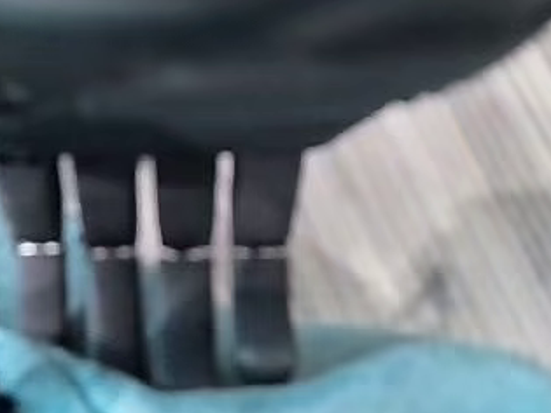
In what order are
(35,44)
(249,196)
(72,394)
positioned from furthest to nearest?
(249,196) → (72,394) → (35,44)

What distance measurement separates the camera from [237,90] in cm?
6.7

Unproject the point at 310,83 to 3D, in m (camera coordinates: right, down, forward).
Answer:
(0.004, -0.014, 0.067)

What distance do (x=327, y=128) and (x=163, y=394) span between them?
0.190 ft

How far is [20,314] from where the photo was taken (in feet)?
0.383

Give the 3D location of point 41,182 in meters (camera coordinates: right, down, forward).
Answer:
(-0.053, -0.006, 0.114)

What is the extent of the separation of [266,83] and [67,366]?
2.71 inches

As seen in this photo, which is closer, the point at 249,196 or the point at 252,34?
the point at 252,34

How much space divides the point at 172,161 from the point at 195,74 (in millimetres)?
52

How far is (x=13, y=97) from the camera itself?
0.066 m

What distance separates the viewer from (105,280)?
0.120 meters

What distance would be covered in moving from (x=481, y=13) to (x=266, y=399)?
0.076 meters

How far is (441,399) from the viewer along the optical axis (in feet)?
0.392

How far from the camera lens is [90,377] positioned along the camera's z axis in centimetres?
9.7

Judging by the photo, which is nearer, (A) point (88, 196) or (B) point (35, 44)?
(B) point (35, 44)

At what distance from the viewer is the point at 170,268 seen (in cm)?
12.3

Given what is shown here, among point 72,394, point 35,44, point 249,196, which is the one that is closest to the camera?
point 35,44

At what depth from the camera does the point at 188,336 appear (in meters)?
0.120

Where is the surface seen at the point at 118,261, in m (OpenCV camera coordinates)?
(-0.038, 0.013, 0.122)

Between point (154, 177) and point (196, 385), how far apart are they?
48 millimetres

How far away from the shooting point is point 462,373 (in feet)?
0.405

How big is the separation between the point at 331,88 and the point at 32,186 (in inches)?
3.03
